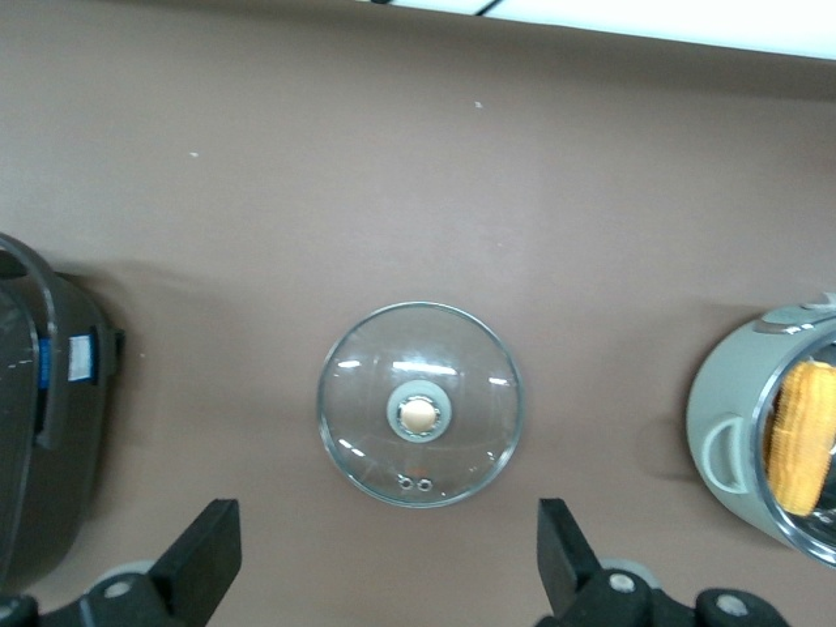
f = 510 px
The z-distance from the camera to the corn is 50.7 centimeters.
To fit around the lid at pixel 422,388, the fingers should spread 23.5 centimeters.
